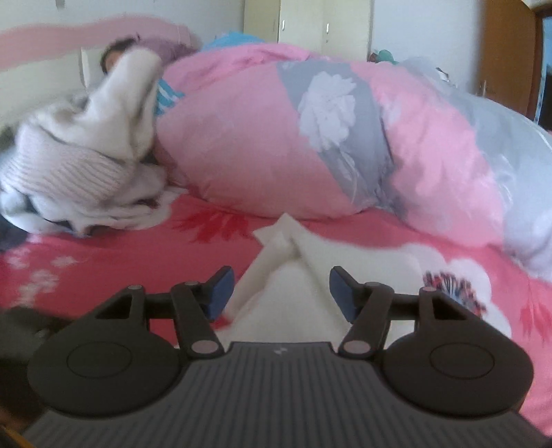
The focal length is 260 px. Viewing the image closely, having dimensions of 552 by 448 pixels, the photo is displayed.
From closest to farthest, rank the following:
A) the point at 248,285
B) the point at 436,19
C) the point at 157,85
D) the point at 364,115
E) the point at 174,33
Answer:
the point at 248,285, the point at 364,115, the point at 157,85, the point at 174,33, the point at 436,19

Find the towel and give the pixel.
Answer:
[286, 241]

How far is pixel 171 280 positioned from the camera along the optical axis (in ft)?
1.068

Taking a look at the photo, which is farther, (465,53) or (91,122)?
(465,53)

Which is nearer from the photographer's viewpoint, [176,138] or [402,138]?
[402,138]

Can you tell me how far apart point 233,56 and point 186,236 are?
35.5 centimetres

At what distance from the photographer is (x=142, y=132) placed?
1.389 feet

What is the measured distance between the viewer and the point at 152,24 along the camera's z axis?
1027 millimetres

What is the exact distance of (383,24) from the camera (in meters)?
1.706

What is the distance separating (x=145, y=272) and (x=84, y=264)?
0.120 meters

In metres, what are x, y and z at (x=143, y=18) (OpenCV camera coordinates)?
(-0.756, -1.076, 0.958)

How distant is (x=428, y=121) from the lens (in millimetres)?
336

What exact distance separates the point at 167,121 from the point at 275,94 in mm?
203

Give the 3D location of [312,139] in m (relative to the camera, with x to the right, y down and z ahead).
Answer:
(0.049, -0.115, 0.390)

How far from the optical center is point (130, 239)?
1.274 feet

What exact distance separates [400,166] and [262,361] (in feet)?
1.272

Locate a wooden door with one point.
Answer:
(507,51)

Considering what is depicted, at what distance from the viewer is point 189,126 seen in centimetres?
40.8

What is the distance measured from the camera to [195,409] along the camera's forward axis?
0.036 metres
